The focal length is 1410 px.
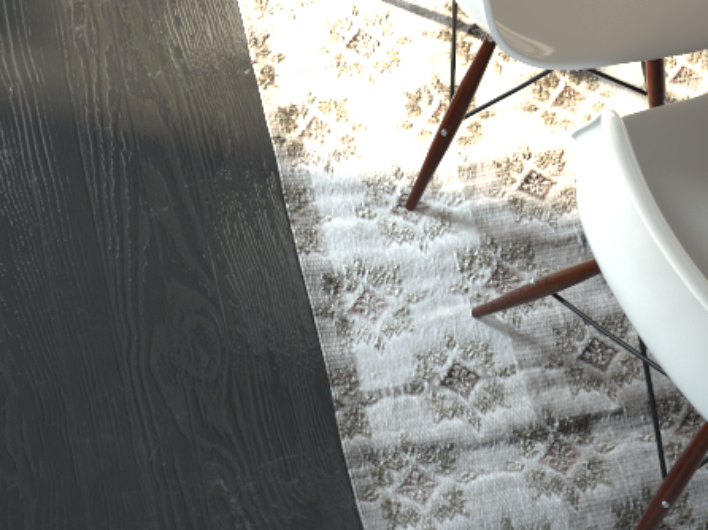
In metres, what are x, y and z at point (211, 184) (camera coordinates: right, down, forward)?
(-0.21, -0.12, 2.05)

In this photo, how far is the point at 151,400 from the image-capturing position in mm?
1914

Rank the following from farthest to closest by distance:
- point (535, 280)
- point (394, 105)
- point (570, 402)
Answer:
point (394, 105)
point (570, 402)
point (535, 280)

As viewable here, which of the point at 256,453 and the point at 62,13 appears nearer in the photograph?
the point at 256,453

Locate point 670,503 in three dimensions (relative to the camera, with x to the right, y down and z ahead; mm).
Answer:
(389, 292, 1765)

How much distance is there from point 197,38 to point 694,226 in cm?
85

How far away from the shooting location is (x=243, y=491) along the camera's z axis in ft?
6.17

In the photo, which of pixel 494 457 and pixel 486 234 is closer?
pixel 494 457

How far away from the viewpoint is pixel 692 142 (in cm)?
167

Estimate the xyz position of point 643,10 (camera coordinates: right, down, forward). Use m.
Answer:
(0.36, -0.31, 1.73)

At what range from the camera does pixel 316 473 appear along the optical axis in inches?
74.9

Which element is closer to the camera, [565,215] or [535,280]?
[535,280]

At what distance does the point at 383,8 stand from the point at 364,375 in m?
0.60

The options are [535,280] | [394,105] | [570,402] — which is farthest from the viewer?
[394,105]

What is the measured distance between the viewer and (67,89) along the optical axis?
2.08 meters

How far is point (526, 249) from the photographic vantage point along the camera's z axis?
2051 mm

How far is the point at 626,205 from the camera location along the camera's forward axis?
4.45ft

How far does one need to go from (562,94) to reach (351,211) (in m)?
0.39

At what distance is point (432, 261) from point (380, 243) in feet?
0.26

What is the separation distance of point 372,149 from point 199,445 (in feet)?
1.68

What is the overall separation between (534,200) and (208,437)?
23.4 inches

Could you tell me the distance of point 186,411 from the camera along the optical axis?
191 cm

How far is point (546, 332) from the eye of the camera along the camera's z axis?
2.01 m
